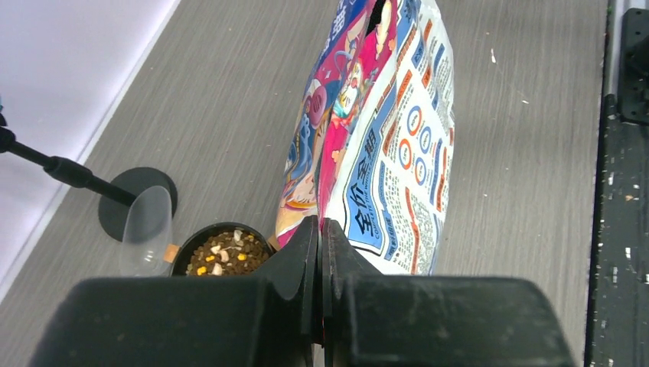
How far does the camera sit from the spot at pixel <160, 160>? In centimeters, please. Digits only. 49.4
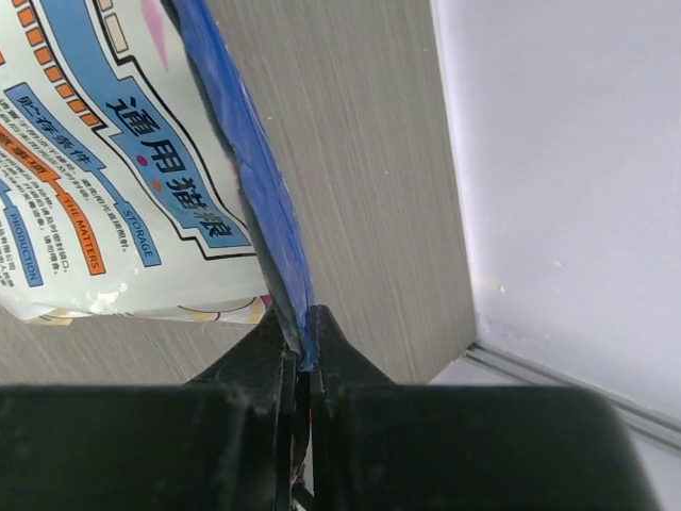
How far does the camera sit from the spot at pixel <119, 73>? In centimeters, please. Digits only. 11.0
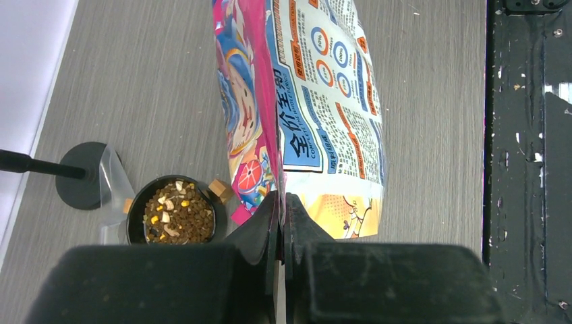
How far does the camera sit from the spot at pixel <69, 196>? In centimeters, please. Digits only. 45.5
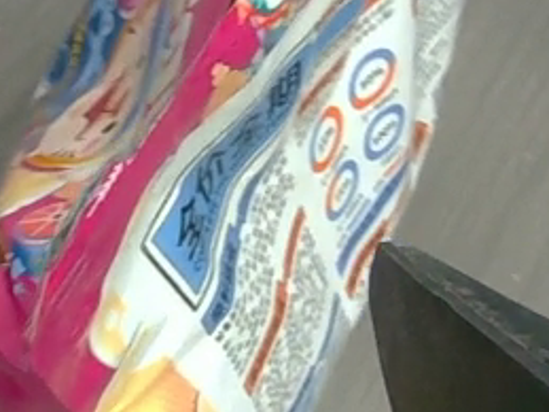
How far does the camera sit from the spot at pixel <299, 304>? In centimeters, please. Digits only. 33.5
